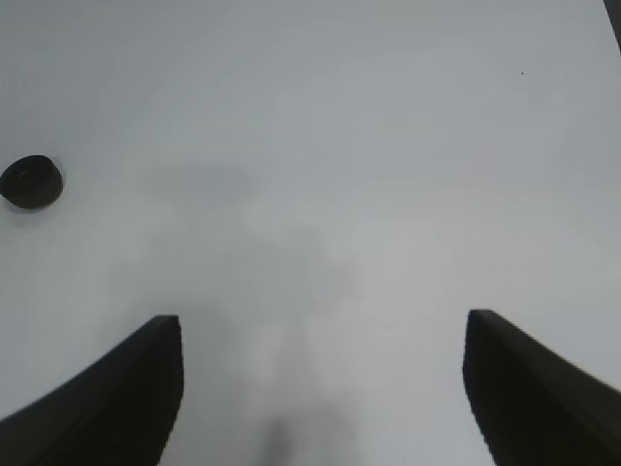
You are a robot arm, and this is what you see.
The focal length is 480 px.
Find the depth of the teacup at (31, 182).
Answer:
39.0 cm.
Say whether the spot at pixel (366, 49) sits closer to the lens than the spot at pixel (572, 333) does.
Answer:
No.
distance from camera to the spot at pixel (359, 380)?
Answer:
32.9 cm.
So how far away from us is the spot at pixel (159, 37) in this picture?
Answer:
52.4 cm.
Tell me the distance from the viewpoint to the spot at pixel (118, 307).
Answer:
36.4 cm.
What is the distance between the camera and the spot at pixel (514, 65)?
Answer:
48.0 cm.
Camera distance of the spot at pixel (213, 328)?
Answer:
10.6 cm.
